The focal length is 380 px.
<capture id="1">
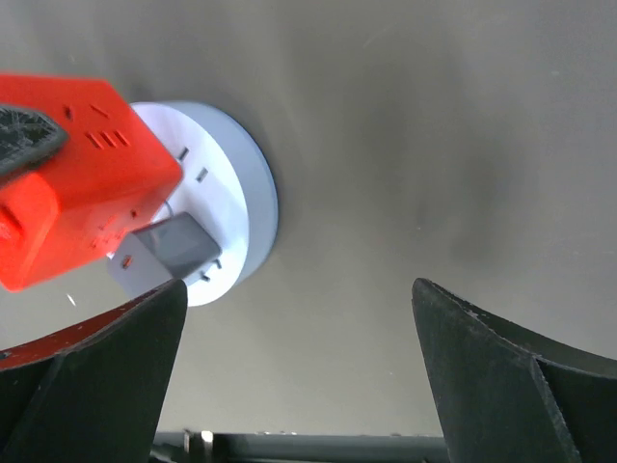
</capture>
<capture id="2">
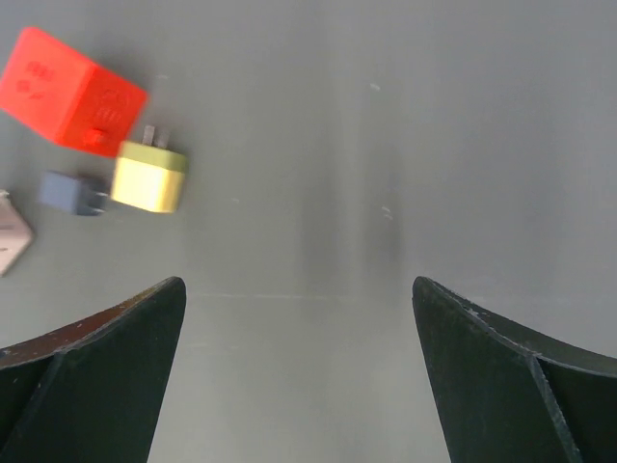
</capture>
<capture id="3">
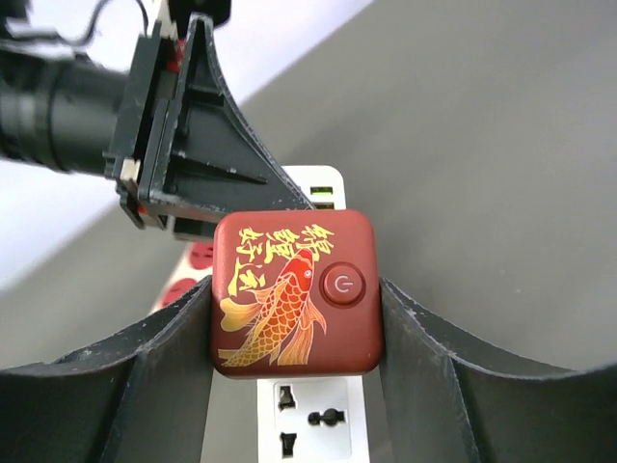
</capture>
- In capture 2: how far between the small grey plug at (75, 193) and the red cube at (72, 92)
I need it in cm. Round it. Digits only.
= 8
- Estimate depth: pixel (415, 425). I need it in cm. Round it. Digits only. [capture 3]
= 9
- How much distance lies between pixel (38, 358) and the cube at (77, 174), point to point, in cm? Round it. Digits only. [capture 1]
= 7
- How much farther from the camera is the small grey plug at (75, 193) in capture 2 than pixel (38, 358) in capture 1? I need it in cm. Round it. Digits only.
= 21
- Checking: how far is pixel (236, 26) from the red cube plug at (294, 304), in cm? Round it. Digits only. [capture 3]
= 48
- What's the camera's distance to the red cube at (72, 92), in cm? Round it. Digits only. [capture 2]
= 25
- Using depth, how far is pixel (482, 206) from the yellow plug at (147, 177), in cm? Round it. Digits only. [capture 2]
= 23
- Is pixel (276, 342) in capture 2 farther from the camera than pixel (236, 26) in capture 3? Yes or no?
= no
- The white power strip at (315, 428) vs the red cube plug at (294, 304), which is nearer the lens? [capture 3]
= red cube plug
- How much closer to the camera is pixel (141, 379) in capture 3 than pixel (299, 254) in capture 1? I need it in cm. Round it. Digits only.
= 12
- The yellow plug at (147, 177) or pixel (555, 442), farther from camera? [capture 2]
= yellow plug at (147, 177)
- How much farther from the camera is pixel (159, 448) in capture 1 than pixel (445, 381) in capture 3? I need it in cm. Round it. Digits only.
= 22
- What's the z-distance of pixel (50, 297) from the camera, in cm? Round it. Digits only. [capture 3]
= 40
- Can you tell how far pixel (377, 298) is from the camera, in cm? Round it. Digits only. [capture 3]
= 12
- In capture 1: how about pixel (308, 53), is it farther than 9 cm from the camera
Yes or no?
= yes
